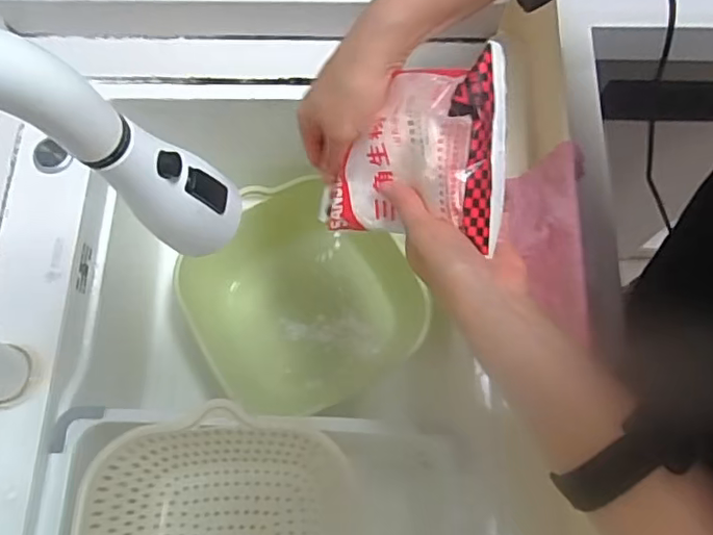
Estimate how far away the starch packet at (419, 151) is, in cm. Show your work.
Opposite edges: (488, 41), (487, 257)
Actual span ≈ 15.0 cm
Span in pixels = √((488 - 487)² + (257 - 41)²) = 216 px
Focal length ≈ 600 px
Depth = focal length · actual span / span in pixels = 600 · 15.0 / 216 = 41.7 cm
